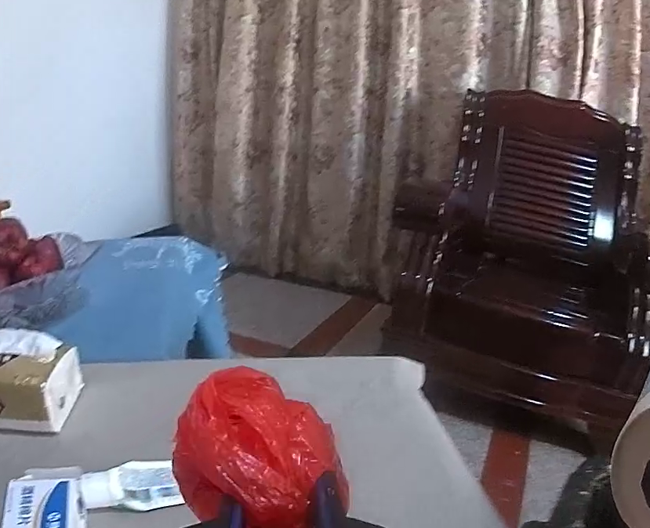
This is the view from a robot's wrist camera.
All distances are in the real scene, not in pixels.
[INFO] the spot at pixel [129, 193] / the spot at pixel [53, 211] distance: 0.49m
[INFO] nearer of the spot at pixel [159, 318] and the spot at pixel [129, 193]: the spot at pixel [159, 318]
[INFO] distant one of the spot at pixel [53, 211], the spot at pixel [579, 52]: the spot at pixel [53, 211]
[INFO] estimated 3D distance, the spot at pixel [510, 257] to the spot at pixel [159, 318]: 1.38m
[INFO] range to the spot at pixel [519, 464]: 1.09m
